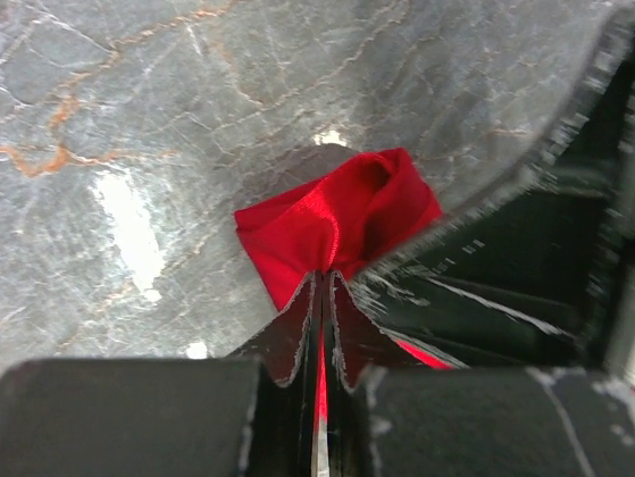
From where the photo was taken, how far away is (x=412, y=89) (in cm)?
16.7

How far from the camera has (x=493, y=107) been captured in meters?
0.176

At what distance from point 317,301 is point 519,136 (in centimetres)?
12.2

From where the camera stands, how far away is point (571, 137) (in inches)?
3.89

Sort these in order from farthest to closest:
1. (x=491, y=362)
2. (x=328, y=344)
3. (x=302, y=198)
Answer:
(x=302, y=198) → (x=491, y=362) → (x=328, y=344)

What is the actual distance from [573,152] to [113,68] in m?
0.139

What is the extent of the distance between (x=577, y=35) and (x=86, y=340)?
0.226 metres

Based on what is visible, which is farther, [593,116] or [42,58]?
[42,58]

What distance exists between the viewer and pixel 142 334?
6.73 inches

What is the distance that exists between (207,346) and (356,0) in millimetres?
141

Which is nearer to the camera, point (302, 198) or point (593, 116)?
point (593, 116)

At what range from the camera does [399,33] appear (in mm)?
160

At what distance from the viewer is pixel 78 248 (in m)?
0.158

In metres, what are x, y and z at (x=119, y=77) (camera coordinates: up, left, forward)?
(0.053, 0.065, 0.146)

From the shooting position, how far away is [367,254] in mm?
158

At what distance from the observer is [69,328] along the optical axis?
0.165m

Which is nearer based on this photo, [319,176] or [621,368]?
[621,368]

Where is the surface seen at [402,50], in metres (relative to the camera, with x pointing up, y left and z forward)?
(0.070, -0.032, 0.162)

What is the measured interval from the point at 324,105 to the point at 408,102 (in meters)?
0.033

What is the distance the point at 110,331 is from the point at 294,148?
9.7 centimetres

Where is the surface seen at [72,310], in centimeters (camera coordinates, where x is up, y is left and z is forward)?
(-2.6, 8.9, 16.3)

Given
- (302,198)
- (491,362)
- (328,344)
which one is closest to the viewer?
(328,344)

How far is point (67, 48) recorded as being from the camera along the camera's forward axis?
0.462 ft
